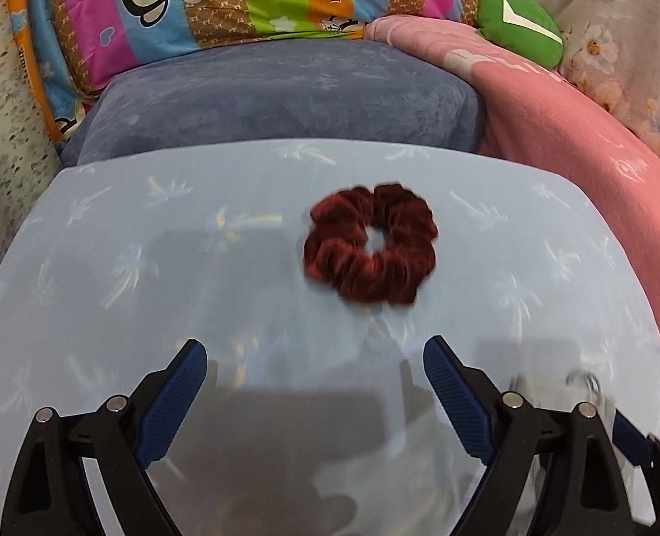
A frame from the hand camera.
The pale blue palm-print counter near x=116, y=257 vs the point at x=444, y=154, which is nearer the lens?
The pale blue palm-print counter near x=116, y=257, by the look of it.

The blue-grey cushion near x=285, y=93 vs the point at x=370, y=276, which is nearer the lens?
The point at x=370, y=276, by the look of it.

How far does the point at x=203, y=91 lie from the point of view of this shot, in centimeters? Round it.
The camera is 32 cm from the point at x=203, y=91.

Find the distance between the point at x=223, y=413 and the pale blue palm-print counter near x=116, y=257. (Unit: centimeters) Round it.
It's about 13 cm.

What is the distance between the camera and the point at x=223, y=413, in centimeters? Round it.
It's roughly 12 cm from the lens.

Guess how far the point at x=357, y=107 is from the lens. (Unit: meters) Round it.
I'd estimate 0.39 m.

